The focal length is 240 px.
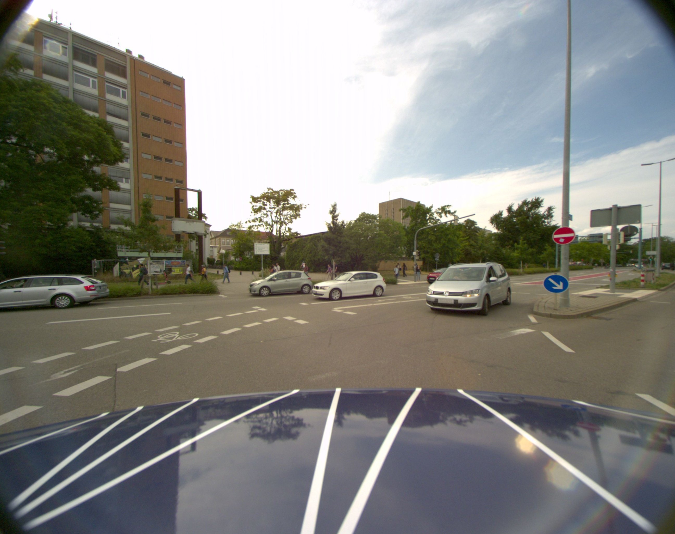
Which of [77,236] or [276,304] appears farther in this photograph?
[77,236]

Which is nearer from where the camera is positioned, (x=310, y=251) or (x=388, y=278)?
(x=388, y=278)

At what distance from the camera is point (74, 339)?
5975 millimetres

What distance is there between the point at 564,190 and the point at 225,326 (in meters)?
11.2

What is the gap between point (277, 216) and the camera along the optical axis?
4563 centimetres

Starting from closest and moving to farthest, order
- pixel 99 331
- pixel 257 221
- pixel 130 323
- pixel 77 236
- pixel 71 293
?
pixel 99 331 → pixel 130 323 → pixel 71 293 → pixel 77 236 → pixel 257 221

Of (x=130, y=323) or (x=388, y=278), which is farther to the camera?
(x=388, y=278)

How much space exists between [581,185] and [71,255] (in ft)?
125

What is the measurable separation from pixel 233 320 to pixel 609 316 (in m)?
11.9

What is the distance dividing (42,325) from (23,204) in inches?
775

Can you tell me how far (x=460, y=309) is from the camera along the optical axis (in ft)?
24.7

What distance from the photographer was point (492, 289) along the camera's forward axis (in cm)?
792

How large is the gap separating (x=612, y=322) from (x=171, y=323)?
13.2 m

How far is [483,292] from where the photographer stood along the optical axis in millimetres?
7509

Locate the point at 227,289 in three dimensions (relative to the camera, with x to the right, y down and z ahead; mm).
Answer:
(-8447, 1468, 17985)

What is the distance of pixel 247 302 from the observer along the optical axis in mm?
12064

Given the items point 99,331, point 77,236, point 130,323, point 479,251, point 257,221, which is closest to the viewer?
point 99,331

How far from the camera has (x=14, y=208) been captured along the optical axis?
57.9 feet

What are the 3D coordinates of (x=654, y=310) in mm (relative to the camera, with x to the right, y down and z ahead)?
(10856, 1397, 8145)

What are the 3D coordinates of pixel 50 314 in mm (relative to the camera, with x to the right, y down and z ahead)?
(-11613, 1814, 9559)

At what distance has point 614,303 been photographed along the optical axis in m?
8.85

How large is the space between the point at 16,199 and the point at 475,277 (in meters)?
33.8

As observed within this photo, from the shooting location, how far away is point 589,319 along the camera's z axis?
6970mm
